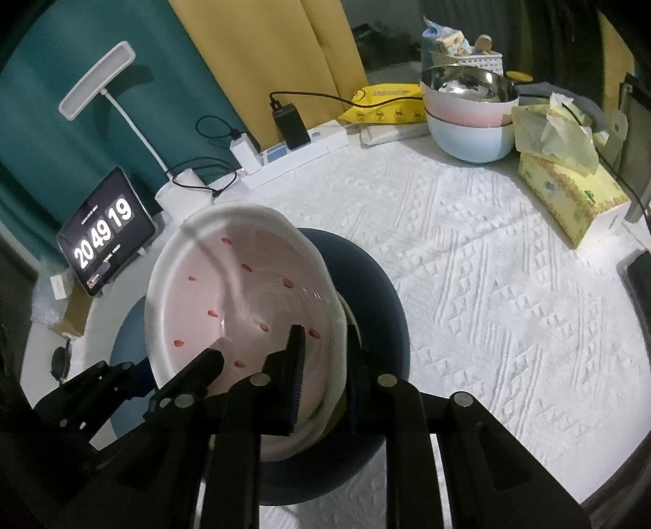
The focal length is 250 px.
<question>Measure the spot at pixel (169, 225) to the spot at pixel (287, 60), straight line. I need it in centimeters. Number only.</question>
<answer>36.6</answer>
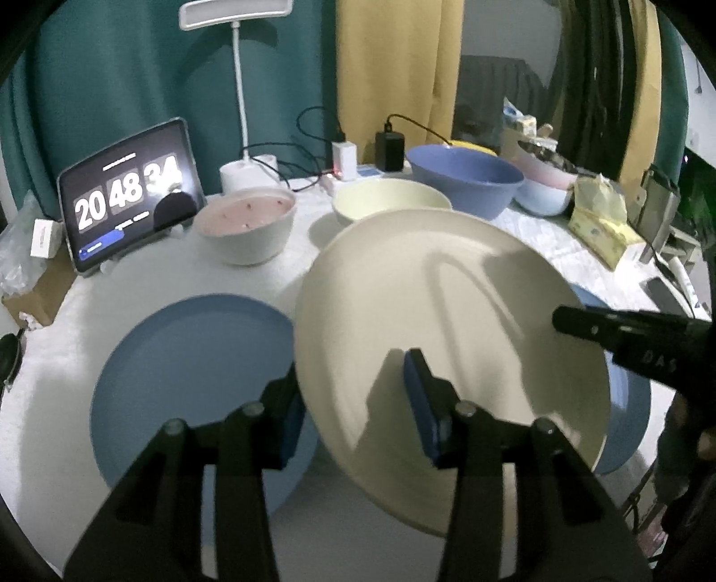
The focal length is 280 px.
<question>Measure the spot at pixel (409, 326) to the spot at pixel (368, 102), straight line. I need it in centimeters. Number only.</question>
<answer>40.6</answer>
